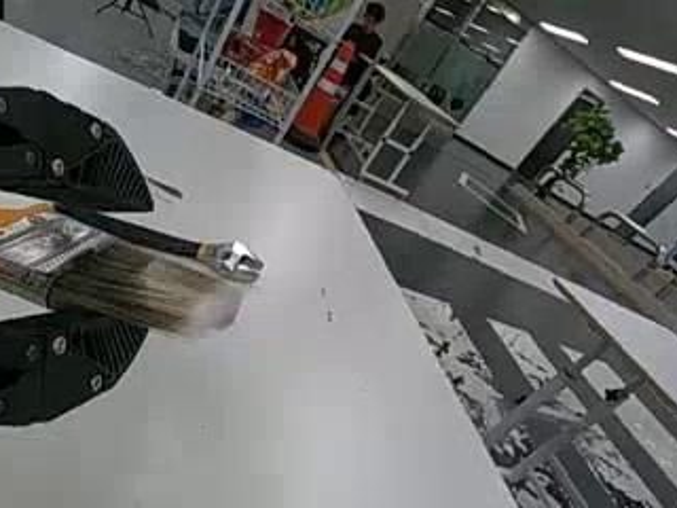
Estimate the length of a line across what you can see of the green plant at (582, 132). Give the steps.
Actual span ≈ 75.4 cm
Edge pixels: (575, 114), (595, 165)
Span in pixels = √((595 - 575)² + (165 - 114)²) = 55 px
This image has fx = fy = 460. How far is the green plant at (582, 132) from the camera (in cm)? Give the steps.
Distance from the camera = focal length · actual span / span in pixels = 460 · 75.4 / 55 = 630.6 cm
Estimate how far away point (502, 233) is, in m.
4.808
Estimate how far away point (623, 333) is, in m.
1.051
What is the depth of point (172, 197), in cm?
49.2
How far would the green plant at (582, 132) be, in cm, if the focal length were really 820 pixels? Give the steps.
Distance from the camera = focal length · actual span / span in pixels = 820 · 75.4 / 55 = 1124.1 cm
